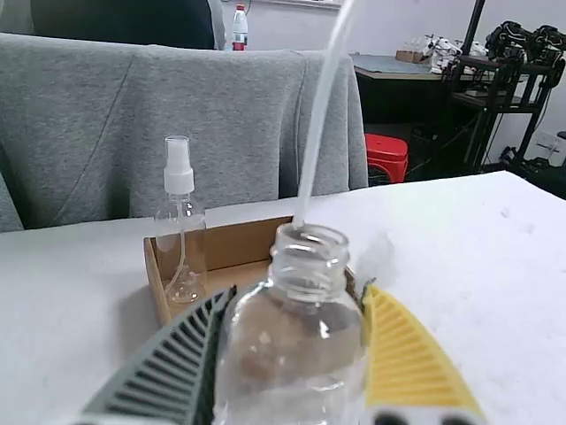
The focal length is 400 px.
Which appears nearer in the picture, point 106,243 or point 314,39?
point 106,243

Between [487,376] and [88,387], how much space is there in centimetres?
31.1

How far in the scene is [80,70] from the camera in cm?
42.0

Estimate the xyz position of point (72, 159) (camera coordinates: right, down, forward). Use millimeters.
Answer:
(-233, -57, 463)

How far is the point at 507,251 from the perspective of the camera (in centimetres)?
49.3

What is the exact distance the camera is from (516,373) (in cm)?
33.2

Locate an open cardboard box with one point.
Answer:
[235,252]

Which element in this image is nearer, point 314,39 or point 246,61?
point 246,61

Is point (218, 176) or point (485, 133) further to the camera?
point (485, 133)

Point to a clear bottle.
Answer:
[296,355]

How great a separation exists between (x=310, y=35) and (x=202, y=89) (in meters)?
2.006

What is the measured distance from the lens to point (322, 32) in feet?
7.461

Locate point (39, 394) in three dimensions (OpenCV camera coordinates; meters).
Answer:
(-0.169, 0.132, 0.286)

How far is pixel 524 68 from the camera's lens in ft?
4.917

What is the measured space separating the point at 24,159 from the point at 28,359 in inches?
9.62

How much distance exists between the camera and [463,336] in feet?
1.198

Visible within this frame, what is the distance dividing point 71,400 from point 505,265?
17.98 inches

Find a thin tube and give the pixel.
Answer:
(321, 107)

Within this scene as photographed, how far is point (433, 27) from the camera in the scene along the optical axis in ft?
7.535

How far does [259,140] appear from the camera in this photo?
20.60 inches
